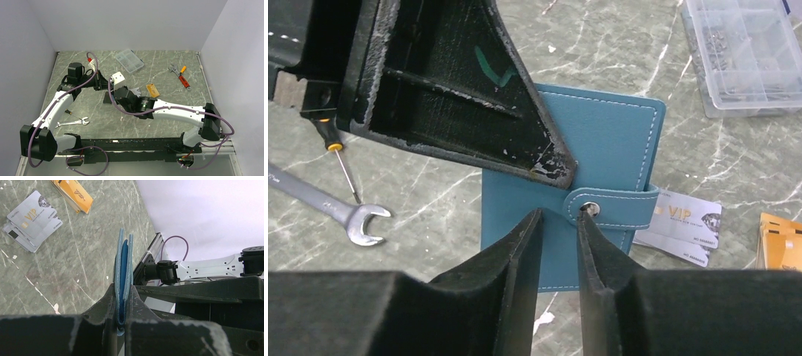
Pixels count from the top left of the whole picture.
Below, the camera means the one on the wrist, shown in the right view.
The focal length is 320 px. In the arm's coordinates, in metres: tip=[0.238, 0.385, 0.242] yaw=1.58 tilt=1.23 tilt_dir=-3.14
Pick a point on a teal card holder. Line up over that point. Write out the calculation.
Teal card holder: pixel (599, 141)
Where the gripper would land: (558, 217)
Gap right in the image ~ 0.018 m
Gap up in the image ~ 0.030 m
Image right, in the arm's axes = (cos(yaw), sin(yaw)) = (cos(1.58), sin(1.58)) = (-0.009, 1.000)
Image up, in the arm's axes = (-sin(yaw), cos(yaw)) = (-1.000, -0.009)
Move = gap right * image right + gap up * image up = 0.018 * (-0.009, 1.000) + 0.030 * (-1.000, -0.009) = (-0.030, 0.018) m
Goal = tip + move = (0.238, 0.385) + (-0.030, 0.018) = (0.208, 0.403) m
Length of the move = sqrt((-0.030)**2 + 0.018**2) = 0.035 m
Lined up already (within 0.02 m)? 0.035 >= 0.02, so no
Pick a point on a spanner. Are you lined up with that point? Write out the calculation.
Spanner: pixel (325, 204)
Where the gripper would land: (558, 217)
Gap right in the image ~ -0.272 m
Gap up in the image ~ 0.063 m
Image right, in the arm's axes = (cos(yaw), sin(yaw)) = (cos(1.58), sin(1.58)) = (-0.009, 1.000)
Image up, in the arm's axes = (-sin(yaw), cos(yaw)) = (-1.000, -0.009)
Move = gap right * image right + gap up * image up = -0.272 * (-0.009, 1.000) + 0.063 * (-1.000, -0.009) = (-0.061, -0.273) m
Goal = tip + move = (0.238, 0.385) + (-0.061, -0.273) = (0.177, 0.112) m
Length of the move = sqrt((-0.061)**2 + (-0.273)**2) = 0.280 m
Lined up (within 0.02 m)? 0.280 >= 0.02, so no
